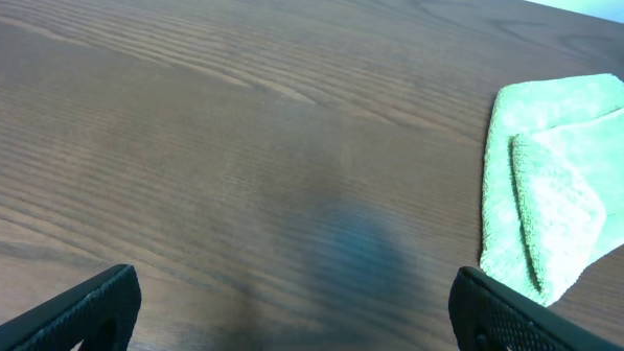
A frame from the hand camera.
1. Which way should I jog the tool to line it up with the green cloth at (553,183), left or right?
right
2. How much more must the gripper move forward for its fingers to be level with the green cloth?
about 7.0 in
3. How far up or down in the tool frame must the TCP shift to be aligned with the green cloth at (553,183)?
down 2.7 in
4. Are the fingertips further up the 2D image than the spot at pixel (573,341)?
yes
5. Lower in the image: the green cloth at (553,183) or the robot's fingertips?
the robot's fingertips
